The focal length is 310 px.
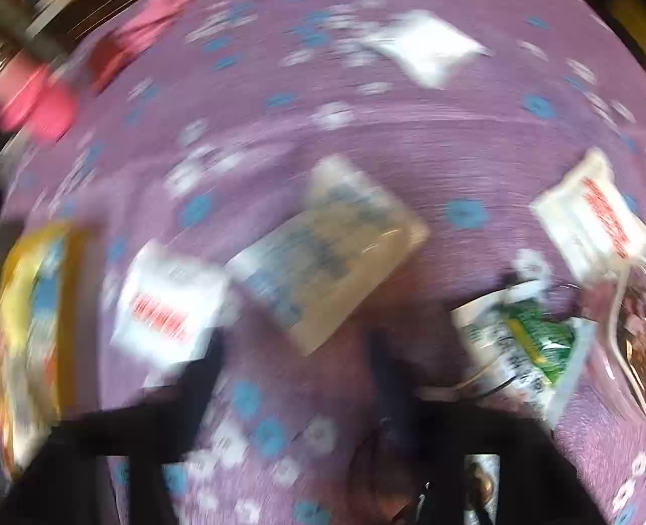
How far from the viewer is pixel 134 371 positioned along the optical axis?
0.184 metres

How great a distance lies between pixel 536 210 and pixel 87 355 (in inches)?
12.99

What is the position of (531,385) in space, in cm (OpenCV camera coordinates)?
(10.4, 6.0, 11.9)

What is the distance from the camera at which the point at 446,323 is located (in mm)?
155

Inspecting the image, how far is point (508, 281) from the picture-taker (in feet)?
0.494

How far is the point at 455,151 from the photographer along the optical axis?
0.176 metres

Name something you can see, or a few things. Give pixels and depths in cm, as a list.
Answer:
- red-and-white packet [170,306]: 18.3 cm
- tan pack [324,256]: 17.7 cm
- green packet [525,342]: 12.6 cm

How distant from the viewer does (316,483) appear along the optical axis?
0.145m

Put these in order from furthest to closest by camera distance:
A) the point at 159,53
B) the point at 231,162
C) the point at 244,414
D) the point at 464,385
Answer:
the point at 159,53
the point at 231,162
the point at 244,414
the point at 464,385

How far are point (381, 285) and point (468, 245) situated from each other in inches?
2.17

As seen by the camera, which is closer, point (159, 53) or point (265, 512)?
point (265, 512)

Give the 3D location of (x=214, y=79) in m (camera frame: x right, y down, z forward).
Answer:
(-0.099, -0.172, 0.241)

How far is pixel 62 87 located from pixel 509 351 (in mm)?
551

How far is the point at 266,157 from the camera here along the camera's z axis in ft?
0.663

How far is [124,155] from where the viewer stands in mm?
240

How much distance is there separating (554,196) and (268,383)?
21.0 cm

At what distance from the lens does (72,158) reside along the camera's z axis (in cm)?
27.5
